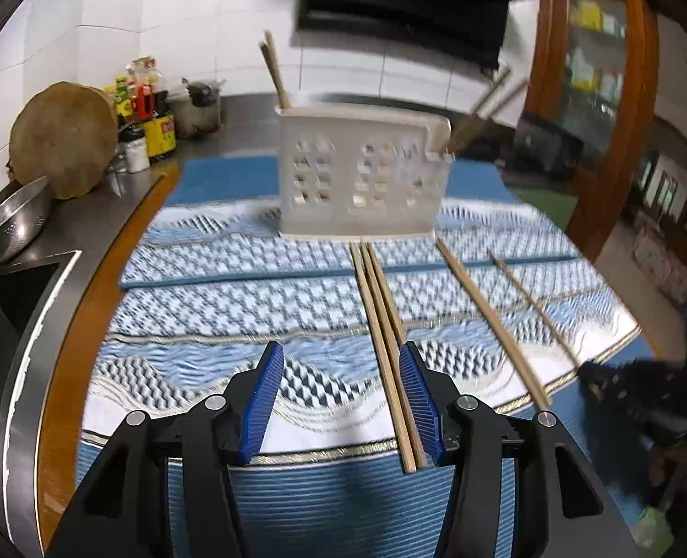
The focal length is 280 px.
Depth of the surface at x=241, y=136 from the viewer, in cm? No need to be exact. Its depth is about 76 centimetres.
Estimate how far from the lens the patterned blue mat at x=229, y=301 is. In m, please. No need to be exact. It's 0.24 metres away.
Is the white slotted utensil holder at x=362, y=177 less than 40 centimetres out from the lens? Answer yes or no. yes
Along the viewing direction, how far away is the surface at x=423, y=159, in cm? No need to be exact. 27 centimetres.
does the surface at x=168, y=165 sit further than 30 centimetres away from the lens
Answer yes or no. yes
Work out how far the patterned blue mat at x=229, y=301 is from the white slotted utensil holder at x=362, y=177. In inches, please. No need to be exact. Roughly 7 inches in a straight line.
